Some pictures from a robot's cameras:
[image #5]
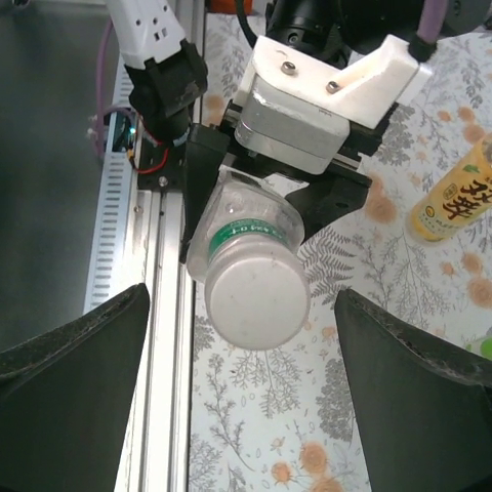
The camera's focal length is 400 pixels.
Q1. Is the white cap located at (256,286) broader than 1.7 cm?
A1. yep

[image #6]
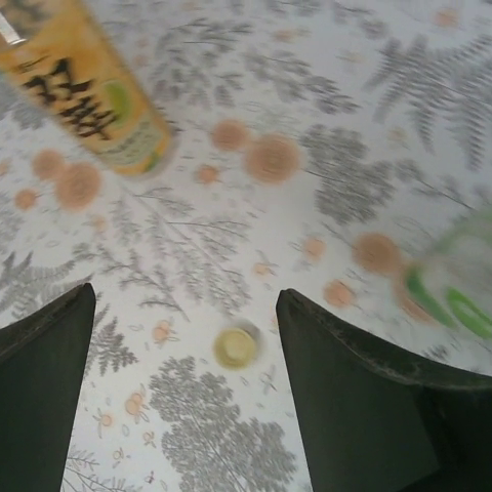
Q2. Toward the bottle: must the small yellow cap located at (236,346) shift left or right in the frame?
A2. left

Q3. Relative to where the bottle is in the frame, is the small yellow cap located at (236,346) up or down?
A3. down

